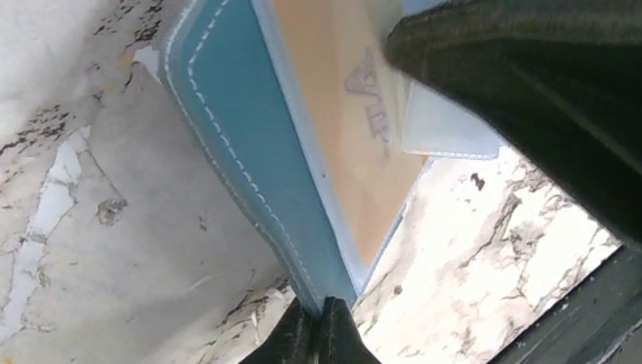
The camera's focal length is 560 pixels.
far object the spot at column 555, row 324 vs the spot at column 116, row 151	The spot at column 555, row 324.
the spot at column 438, row 21 depth from viewpoint	12.8 cm.
the spot at column 267, row 50 z distance from camera	10.4 cm.
the spot at column 137, row 328 depth (from camera)	15.0 cm.
